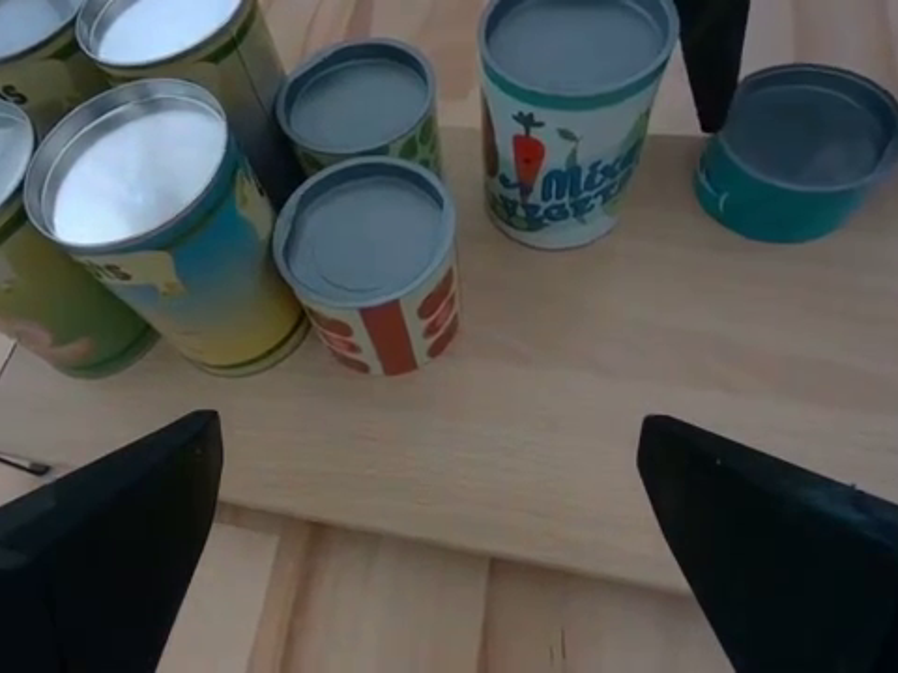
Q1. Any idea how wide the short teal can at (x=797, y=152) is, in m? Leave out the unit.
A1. 0.058

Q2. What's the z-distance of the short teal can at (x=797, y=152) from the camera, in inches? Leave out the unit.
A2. 9.1

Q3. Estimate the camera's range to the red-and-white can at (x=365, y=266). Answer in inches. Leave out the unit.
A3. 8.2

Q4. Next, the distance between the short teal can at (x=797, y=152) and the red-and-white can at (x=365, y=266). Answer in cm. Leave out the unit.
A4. 17.3

